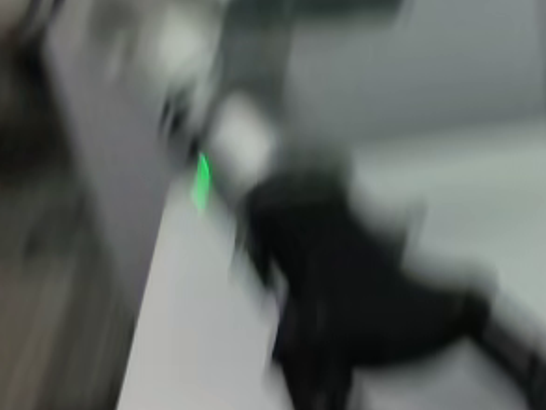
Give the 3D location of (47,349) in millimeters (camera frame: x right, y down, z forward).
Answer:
(-310, 199, 1640)

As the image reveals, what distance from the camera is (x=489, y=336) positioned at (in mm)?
401

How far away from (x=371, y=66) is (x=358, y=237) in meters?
0.545

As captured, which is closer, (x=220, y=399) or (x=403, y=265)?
(x=403, y=265)

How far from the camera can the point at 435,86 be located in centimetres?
91.8

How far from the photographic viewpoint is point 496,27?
0.894 meters

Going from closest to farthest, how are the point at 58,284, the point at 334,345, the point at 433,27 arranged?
the point at 334,345 < the point at 433,27 < the point at 58,284

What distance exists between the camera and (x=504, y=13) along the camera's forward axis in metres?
0.886

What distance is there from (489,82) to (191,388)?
0.420 meters

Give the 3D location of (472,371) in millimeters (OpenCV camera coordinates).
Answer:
(99, 83, 560)

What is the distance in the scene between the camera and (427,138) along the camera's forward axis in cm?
81.1

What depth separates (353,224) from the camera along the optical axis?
41.5 cm

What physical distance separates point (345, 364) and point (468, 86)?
55.3cm

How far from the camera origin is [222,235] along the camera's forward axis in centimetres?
70.9

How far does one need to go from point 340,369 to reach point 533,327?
222 mm

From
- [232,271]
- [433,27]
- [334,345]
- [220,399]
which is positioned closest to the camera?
[334,345]

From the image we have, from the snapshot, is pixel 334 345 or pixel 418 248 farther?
pixel 418 248

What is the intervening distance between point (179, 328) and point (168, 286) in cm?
4.4

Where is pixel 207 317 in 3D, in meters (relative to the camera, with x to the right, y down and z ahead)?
(-0.036, 0.062, 0.640)

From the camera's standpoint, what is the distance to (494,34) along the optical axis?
0.899m

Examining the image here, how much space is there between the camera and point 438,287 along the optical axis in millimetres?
400

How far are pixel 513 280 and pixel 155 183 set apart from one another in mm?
450

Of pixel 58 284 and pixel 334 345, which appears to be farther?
pixel 58 284
